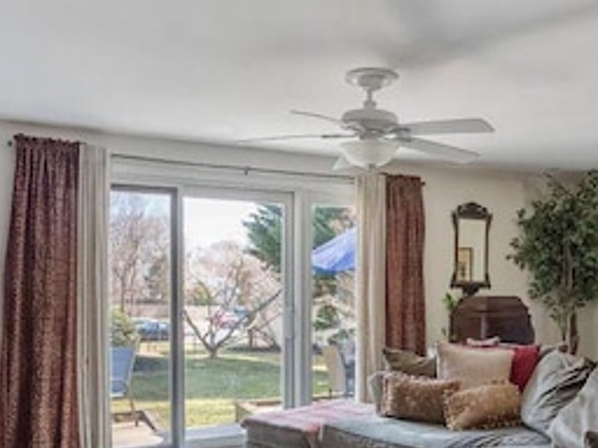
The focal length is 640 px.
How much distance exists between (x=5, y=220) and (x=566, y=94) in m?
3.63

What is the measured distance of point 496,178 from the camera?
5921 millimetres

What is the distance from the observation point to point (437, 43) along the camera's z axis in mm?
2807

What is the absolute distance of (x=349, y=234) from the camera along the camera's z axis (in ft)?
18.1

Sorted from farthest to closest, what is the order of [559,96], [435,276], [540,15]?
[435,276] > [559,96] > [540,15]

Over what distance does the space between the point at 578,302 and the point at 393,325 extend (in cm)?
182

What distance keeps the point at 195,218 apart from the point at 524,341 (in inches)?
116

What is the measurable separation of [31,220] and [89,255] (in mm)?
400

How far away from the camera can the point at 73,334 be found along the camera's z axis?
15.1ft

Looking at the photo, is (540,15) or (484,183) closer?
(540,15)

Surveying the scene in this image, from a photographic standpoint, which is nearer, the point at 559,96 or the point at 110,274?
the point at 559,96

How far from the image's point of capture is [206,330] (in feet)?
16.7

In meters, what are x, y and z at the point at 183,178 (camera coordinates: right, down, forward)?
(-0.80, -0.31, 5.07)

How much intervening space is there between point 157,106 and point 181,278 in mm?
1422

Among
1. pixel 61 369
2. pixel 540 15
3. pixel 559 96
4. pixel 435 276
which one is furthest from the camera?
pixel 435 276

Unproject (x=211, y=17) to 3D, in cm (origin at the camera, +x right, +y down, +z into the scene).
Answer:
(-31, -79, 274)

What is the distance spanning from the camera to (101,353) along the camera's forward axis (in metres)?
4.65

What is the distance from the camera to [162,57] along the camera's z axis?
10.6 ft

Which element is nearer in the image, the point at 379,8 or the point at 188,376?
the point at 379,8

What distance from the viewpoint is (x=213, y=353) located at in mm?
5099

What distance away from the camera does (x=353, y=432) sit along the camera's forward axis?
3.49 metres

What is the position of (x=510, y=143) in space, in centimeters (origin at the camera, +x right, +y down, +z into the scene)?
(162, -61, 473)

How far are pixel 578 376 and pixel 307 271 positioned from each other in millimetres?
2591
